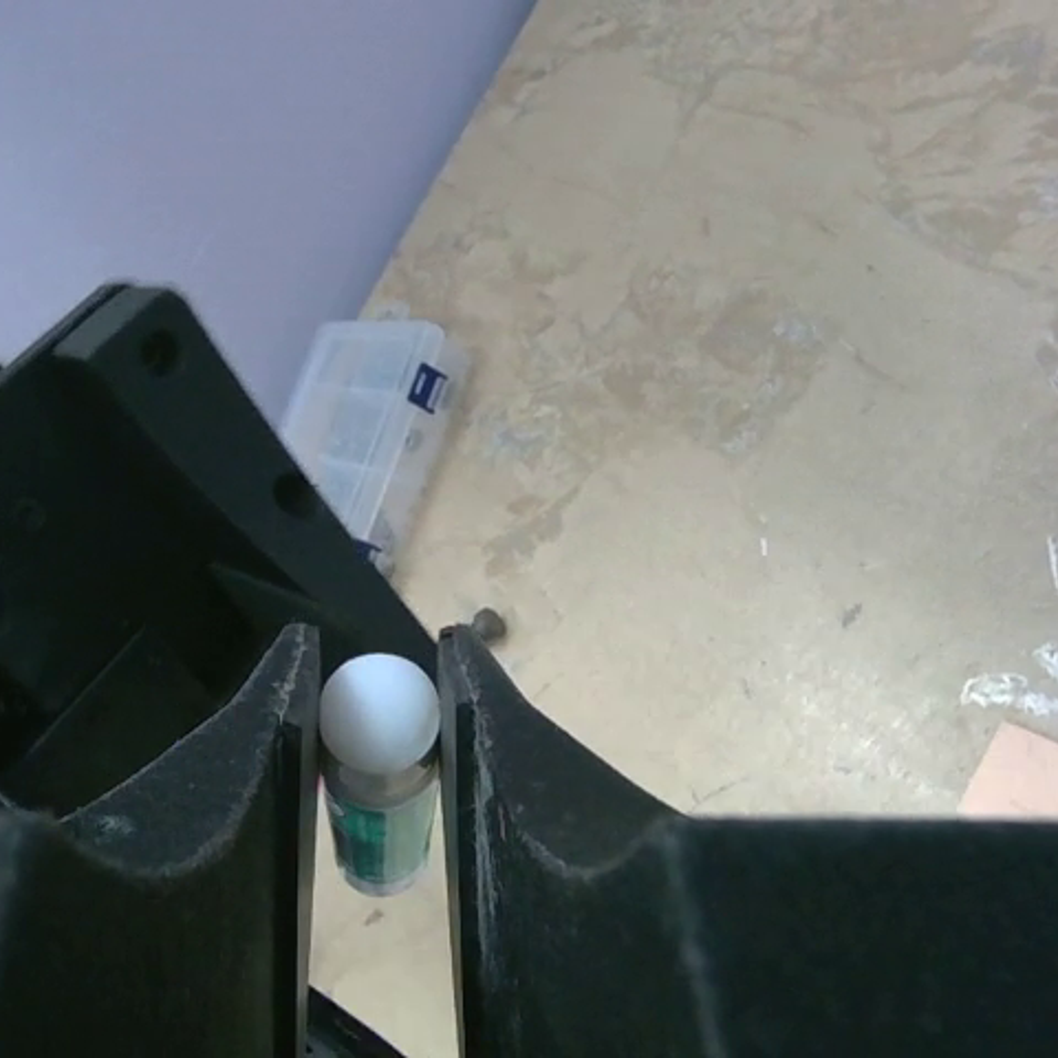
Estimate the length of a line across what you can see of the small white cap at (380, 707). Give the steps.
Real size: about 1.8 cm
Edges: (380, 655), (380, 774)
Size in pixels = 774 - 655 = 119 px
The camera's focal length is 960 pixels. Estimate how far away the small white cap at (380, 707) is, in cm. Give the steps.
Depth = focal length * real size / size in pixels = 960 * 1.8 / 119 = 14.5 cm
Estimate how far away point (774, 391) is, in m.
0.457
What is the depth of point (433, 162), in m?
0.784
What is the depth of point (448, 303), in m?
0.678
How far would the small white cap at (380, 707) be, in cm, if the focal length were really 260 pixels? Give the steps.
Depth = focal length * real size / size in pixels = 260 * 1.8 / 119 = 3.9 cm
